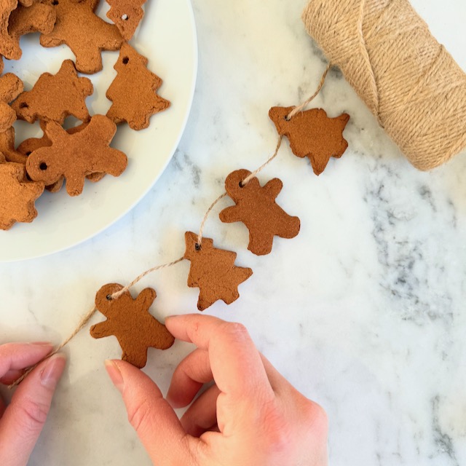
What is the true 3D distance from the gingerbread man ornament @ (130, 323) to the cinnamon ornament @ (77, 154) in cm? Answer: Best guess: 12.5 cm.
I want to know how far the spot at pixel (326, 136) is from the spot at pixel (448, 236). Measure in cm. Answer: Around 11.8 cm, point to point.
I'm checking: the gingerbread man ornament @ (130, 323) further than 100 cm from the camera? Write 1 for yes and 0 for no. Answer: 0
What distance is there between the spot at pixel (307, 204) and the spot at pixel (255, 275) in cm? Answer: The distance is about 6.5 cm.
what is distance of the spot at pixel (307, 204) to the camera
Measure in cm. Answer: It's about 53.6 cm away.
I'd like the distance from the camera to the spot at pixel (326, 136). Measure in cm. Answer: Roughly 52.4 cm.
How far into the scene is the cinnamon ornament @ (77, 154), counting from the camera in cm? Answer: That's 49.8 cm.
